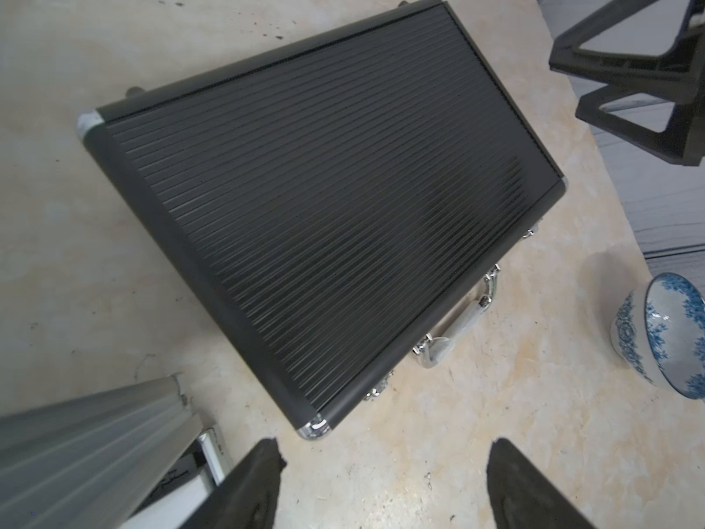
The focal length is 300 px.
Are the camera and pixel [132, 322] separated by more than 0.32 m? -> No
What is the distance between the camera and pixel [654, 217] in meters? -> The camera is separated from pixel [654, 217] by 0.374 m.
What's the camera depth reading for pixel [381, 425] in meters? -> In camera coordinates, pixel [381, 425] has a depth of 0.222 m.
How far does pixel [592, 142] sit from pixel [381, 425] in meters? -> Pixel [381, 425] and pixel [592, 142] sit about 0.449 m from each other.
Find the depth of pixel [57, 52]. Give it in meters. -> Relative to the camera, pixel [57, 52] sits at a depth of 0.227 m.
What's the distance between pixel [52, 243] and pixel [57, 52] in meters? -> Taking depth into account, pixel [52, 243] and pixel [57, 52] are 0.127 m apart.
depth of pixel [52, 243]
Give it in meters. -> In this image, the depth of pixel [52, 243] is roughly 0.197 m.
